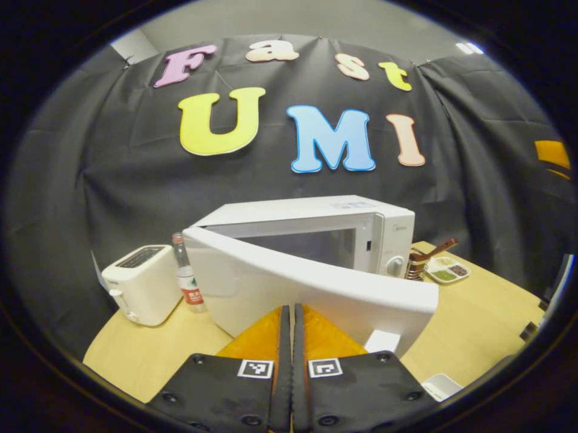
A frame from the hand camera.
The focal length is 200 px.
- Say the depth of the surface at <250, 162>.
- 65.0 centimeters
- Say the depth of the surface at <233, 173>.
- 64.3 centimeters
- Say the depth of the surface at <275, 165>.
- 67.2 centimeters
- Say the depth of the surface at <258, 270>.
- 16.8 centimeters
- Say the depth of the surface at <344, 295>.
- 11.8 centimeters
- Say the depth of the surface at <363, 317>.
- 11.0 centimeters
